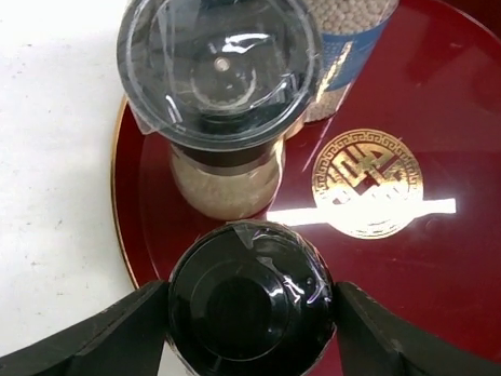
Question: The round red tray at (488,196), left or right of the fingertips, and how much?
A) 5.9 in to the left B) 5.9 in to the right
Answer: B

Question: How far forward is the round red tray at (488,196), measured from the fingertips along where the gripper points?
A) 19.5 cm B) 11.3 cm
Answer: B

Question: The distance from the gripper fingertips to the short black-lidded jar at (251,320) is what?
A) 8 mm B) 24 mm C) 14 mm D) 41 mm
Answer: B

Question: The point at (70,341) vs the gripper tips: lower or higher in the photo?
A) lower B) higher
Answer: A

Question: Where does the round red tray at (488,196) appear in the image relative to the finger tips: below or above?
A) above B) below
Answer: A

